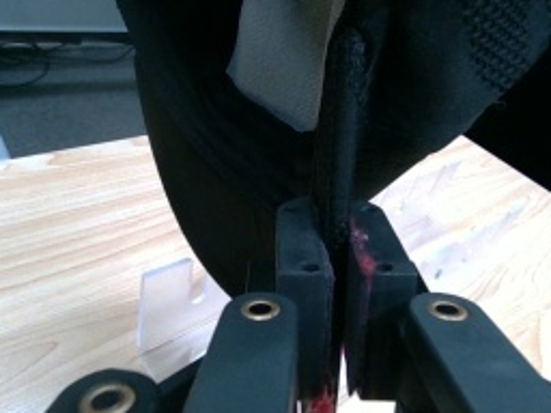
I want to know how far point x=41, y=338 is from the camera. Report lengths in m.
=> 0.260 m
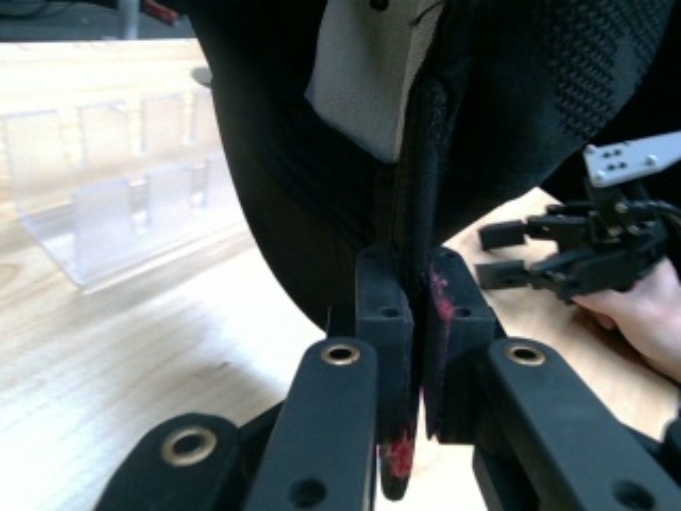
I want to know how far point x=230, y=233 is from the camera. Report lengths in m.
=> 0.328 m
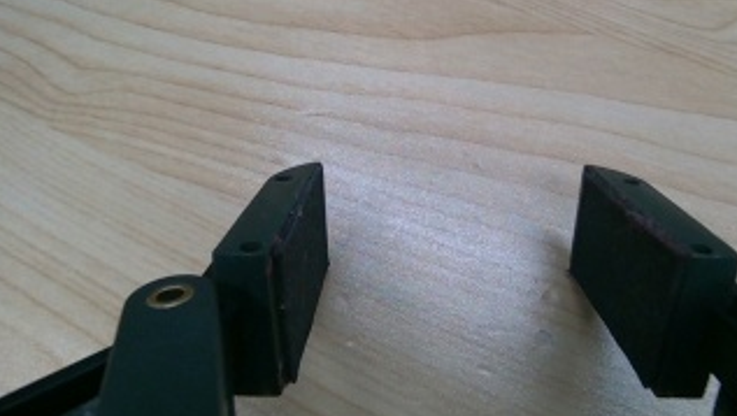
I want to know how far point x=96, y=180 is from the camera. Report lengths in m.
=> 0.122 m
